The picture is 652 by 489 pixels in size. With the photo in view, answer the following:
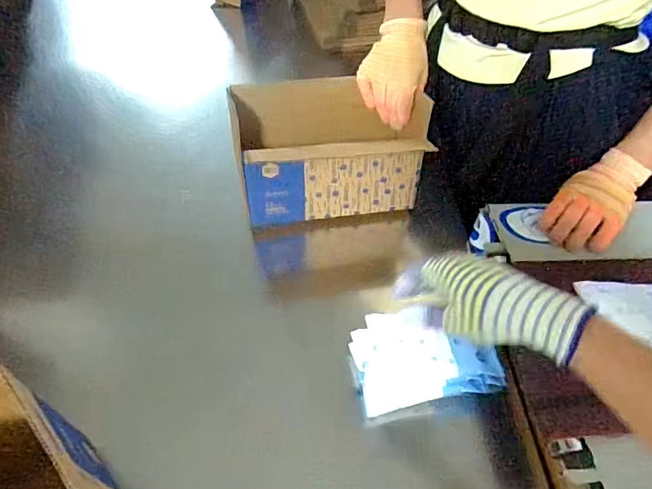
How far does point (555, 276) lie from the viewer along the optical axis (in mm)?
587

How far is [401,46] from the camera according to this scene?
0.626 m

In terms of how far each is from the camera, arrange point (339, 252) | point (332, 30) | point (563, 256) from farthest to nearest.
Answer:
point (332, 30) > point (339, 252) > point (563, 256)

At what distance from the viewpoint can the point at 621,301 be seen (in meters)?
0.508

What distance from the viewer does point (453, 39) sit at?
634 millimetres

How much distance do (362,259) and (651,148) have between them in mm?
407

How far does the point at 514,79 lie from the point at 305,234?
1.130 feet

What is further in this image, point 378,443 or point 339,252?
point 339,252

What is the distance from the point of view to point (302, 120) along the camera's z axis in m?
0.683

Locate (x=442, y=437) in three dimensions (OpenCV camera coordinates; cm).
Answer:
(14.8, 24.6, 60.9)

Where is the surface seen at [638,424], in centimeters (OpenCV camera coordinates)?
(21.0, 12.1, 32.2)

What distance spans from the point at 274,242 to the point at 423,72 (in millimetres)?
311

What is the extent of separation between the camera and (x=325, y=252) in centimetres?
71.5

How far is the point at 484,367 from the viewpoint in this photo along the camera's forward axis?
1.683ft

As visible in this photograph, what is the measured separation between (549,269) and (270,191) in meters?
0.365

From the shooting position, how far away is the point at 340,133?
0.696 m

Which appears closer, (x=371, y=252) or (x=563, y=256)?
(x=563, y=256)

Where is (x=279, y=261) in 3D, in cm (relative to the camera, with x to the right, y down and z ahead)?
(-6.9, 2.6, 70.6)

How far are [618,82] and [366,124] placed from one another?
320 mm

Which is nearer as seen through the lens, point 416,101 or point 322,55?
point 416,101

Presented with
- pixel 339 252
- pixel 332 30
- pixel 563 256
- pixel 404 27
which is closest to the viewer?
pixel 563 256

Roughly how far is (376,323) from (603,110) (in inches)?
15.89

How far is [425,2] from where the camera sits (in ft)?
2.267
